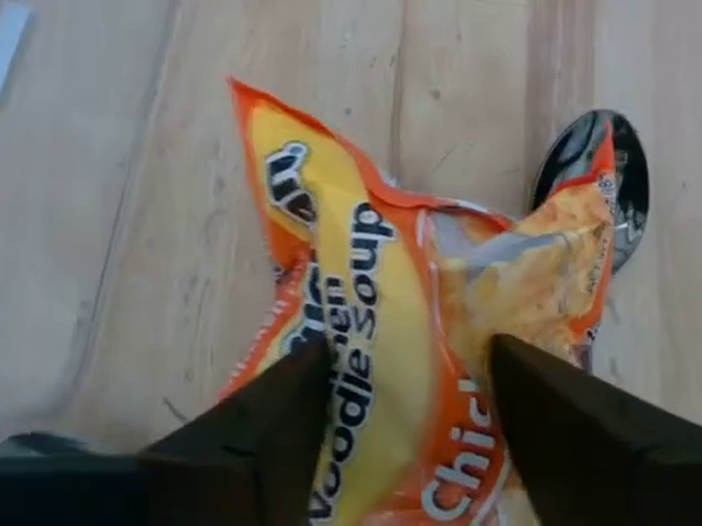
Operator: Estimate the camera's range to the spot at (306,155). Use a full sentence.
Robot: From the viewpoint of this photo, the spot at (306,155) is 10.9 centimetres away.
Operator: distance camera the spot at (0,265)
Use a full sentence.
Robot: Measured from the camera, the spot at (0,265) is 15.4 centimetres away.
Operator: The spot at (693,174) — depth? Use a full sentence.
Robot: Relative to the camera, the spot at (693,174) sits at a depth of 16.3 centimetres.
